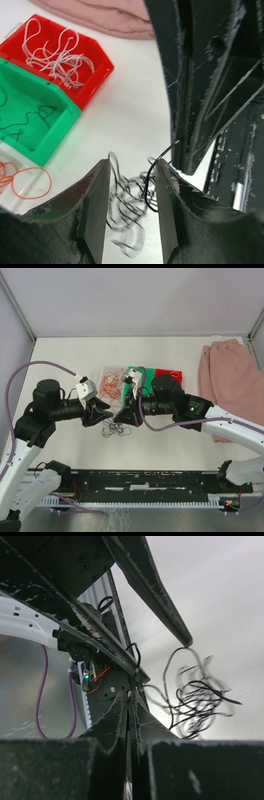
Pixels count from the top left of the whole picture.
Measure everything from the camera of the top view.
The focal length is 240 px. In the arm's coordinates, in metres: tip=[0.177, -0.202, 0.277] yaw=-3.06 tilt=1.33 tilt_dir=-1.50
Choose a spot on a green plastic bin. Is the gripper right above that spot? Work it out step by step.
Green plastic bin: pixel (54, 140)
Going straight down, the gripper lands at: (125, 214)
Error right in the image: about -0.121 m
Error up in the image: about 0.114 m
Image right, in the arm's axes = (cos(yaw), sin(yaw)) = (cos(-3.06), sin(-3.06)) = (-0.997, -0.082)
Image up, in the arm's axes = (-sin(yaw), cos(yaw)) = (0.082, -0.997)
Move = error right * image right + error up * image up = -0.121 * (-0.997, -0.082) + 0.114 * (0.082, -0.997) = (0.130, -0.104) m
New position = tip + move = (0.177, -0.202) + (0.130, -0.104) = (0.307, -0.306) m
Distance to move = sqrt(0.130^2 + (-0.104)^2) = 0.166 m
Lined up (within 0.02 m)? 0.166 >= 0.02, so no
